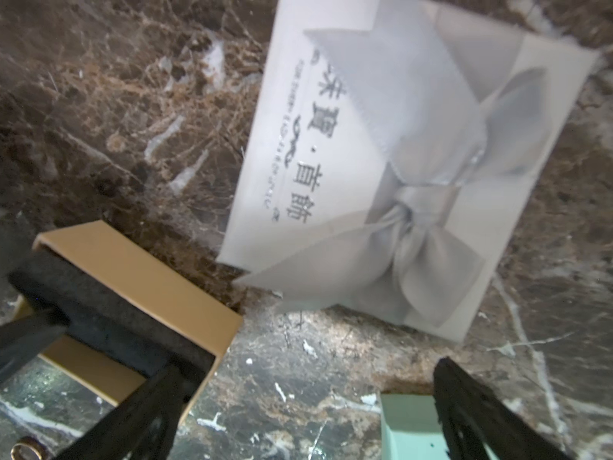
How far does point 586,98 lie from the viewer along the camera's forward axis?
0.290ft

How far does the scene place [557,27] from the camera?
8.5 centimetres

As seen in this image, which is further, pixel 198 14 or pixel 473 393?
pixel 198 14

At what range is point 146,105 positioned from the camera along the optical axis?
105 mm

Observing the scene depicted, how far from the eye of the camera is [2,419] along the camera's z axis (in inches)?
5.88

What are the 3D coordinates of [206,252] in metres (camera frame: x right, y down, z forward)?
(-0.045, 0.009, 0.115)

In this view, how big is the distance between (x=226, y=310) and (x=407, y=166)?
93mm

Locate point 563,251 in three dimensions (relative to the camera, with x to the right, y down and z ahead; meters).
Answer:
(0.100, 0.008, 0.099)

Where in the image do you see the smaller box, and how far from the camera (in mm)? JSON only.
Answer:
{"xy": [409, 431], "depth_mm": 103}

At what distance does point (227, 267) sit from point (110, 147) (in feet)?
0.225

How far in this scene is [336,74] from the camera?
2.52 inches

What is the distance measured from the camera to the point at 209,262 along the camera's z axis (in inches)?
4.55

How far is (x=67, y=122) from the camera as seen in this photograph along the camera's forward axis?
0.110 meters

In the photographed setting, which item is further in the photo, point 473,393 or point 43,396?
point 43,396

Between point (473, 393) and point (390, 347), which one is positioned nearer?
point (473, 393)

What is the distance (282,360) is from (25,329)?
0.092 metres

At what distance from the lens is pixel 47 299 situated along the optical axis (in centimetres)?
8.9
